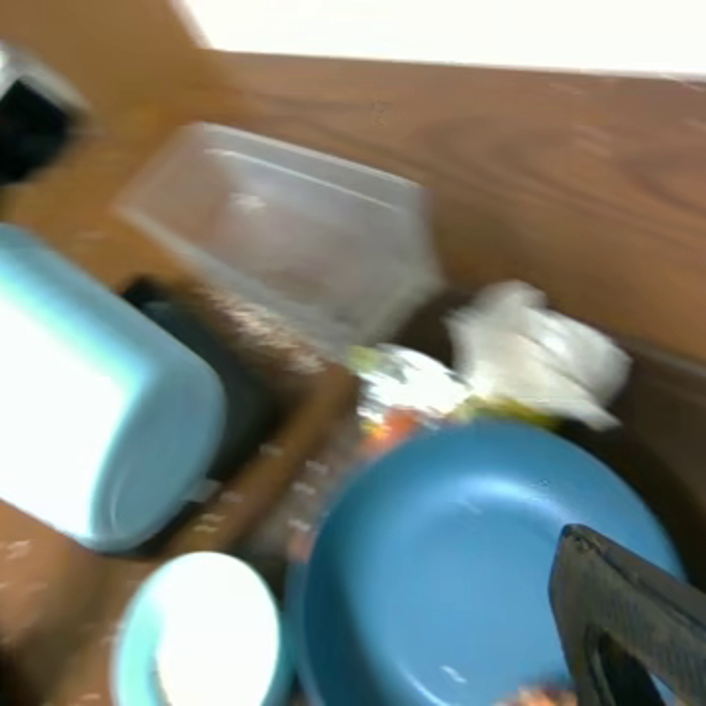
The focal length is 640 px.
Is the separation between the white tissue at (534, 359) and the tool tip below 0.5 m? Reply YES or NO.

YES

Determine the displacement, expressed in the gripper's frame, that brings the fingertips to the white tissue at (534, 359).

0.177 m to the right, then 0.107 m down, then 0.305 m forward

